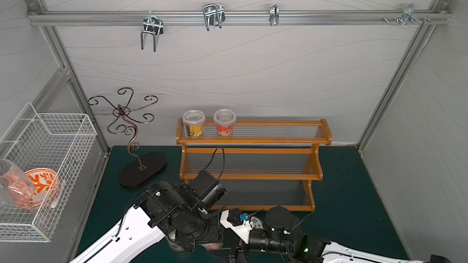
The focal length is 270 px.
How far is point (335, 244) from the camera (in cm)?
58.0
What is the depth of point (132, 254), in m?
0.437
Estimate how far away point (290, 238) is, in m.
0.576
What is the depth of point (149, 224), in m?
0.434
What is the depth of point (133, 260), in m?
0.453
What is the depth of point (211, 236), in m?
0.593
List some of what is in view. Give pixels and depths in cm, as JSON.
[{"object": "small clear red seed container", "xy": [225, 119], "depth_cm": 83.5}, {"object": "small clear yellow seed container", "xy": [193, 120], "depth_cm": 82.4}, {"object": "black metal jewelry stand", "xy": [131, 175], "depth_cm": 113.0}]
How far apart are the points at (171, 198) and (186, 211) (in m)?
0.036
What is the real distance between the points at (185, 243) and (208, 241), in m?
0.056
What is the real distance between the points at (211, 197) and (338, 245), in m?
0.294
